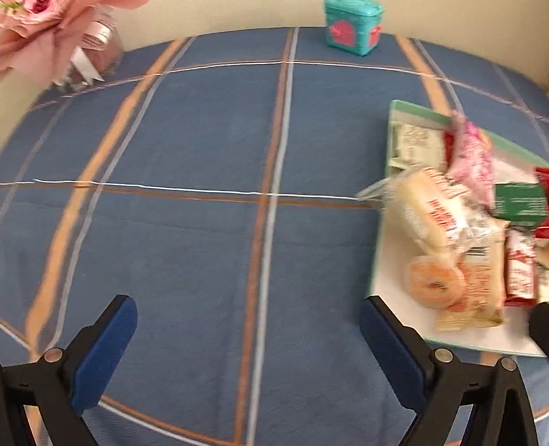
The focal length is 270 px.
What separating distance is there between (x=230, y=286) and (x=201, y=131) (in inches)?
7.05

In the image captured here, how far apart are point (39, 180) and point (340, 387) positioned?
44.5 cm

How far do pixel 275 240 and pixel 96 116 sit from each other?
1.148 ft

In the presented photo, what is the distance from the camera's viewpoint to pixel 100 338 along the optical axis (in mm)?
67

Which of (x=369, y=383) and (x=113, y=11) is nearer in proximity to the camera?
(x=369, y=383)

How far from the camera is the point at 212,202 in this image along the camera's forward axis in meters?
0.242

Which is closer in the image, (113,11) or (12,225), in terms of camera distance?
(12,225)

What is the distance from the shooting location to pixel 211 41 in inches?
15.87

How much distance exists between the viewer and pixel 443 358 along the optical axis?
65mm

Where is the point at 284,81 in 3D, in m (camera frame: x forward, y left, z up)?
(0.316, -0.017, 0.182)

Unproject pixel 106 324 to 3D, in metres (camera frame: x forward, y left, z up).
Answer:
(0.074, 0.056, -0.035)

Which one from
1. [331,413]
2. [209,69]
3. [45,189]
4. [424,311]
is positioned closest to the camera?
[331,413]

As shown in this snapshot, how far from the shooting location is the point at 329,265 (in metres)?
0.207

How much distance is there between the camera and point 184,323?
0.193 m

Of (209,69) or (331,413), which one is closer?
(331,413)

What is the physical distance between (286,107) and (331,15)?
0.193 metres

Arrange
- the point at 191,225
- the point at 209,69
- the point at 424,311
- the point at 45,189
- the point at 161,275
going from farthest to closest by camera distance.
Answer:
the point at 209,69 → the point at 45,189 → the point at 191,225 → the point at 161,275 → the point at 424,311

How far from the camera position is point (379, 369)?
165 millimetres

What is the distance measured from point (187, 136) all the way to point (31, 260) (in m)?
0.245

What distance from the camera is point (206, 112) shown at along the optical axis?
0.986ft

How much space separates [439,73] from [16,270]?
0.656 metres

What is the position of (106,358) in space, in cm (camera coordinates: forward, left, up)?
(6.8, 5.4, -4.5)

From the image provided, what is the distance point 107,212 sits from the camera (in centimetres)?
24.7
